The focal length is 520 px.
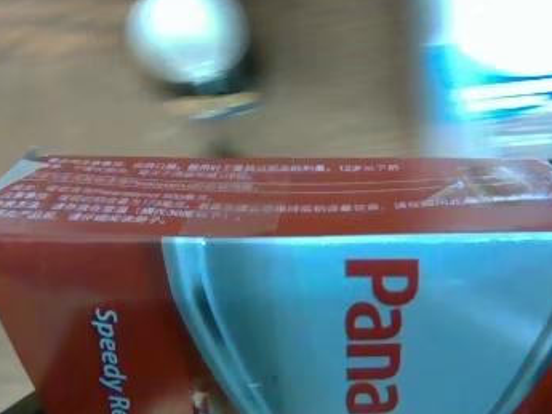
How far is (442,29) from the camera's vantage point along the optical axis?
9.94 inches

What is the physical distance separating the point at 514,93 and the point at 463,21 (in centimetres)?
4.4

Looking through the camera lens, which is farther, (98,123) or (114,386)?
(98,123)

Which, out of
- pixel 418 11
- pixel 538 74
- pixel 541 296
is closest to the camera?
pixel 541 296

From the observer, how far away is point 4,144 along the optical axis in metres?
0.287

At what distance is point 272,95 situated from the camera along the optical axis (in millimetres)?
285

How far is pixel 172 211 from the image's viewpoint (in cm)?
5.9

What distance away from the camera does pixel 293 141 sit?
286 millimetres

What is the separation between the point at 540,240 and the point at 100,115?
0.884ft

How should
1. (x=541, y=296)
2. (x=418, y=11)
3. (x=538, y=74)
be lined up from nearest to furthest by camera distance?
(x=541, y=296)
(x=538, y=74)
(x=418, y=11)

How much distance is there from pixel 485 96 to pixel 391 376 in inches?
8.83

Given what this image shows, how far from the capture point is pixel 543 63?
250 millimetres

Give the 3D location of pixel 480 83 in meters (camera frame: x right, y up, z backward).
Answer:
(0.101, 0.061, -0.251)

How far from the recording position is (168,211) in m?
0.059

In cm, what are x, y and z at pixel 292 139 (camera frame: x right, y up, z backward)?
(0.9, 3.7, -28.6)

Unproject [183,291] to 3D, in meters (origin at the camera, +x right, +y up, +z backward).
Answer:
(-0.010, -0.009, -0.056)

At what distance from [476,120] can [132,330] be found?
9.17 inches

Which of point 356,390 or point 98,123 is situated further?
point 98,123

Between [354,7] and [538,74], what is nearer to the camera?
[538,74]

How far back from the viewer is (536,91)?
9.87 inches

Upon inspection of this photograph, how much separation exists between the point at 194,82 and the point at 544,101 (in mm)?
181

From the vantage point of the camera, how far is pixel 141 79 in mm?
286

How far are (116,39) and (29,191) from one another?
24.6 centimetres
